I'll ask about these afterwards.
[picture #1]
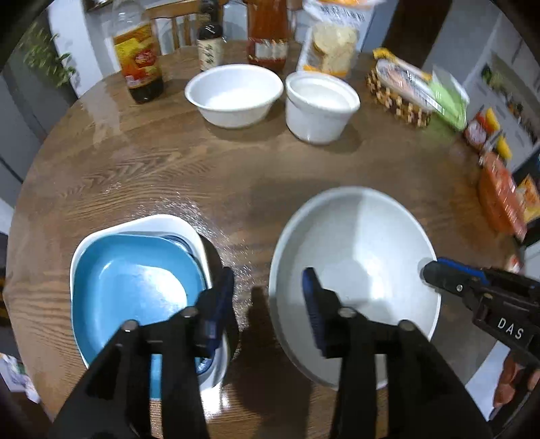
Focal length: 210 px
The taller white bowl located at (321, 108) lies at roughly 178mm from the camera.
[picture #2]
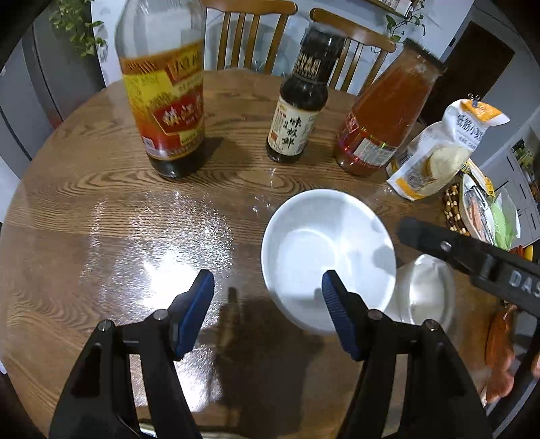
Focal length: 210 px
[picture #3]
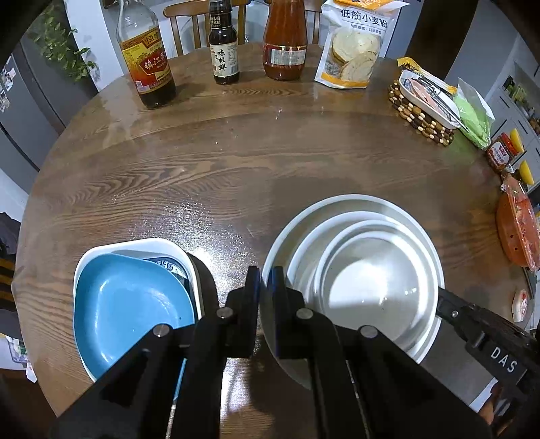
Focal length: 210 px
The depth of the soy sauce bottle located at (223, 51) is 230mm.
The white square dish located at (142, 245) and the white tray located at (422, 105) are 443mm apart.
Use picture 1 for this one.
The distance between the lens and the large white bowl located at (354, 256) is 170mm.
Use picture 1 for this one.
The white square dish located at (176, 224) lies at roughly 153mm from the camera.
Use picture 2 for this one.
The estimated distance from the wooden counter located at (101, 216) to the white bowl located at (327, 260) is 239mm.
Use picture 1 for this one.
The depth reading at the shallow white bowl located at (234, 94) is 251mm.
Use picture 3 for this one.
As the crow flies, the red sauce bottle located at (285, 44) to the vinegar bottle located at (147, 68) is 207mm.
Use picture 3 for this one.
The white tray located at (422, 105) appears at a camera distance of 244mm.
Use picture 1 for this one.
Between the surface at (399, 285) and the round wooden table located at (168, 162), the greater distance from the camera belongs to the round wooden table located at (168, 162).
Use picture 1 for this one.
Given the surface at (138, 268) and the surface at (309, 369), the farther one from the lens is the surface at (138, 268).
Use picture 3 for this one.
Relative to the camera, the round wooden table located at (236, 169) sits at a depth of 218mm.
